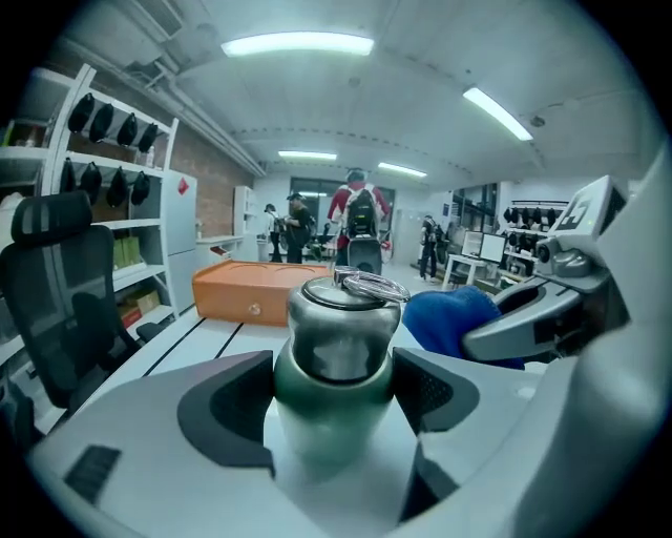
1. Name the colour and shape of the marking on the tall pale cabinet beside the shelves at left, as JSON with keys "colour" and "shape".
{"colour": "red", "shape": "diamond"}
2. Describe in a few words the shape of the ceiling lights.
Long, narrow strips
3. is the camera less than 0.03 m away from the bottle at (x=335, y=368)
nope
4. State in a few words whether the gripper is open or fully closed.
Open, around a metallic and green container
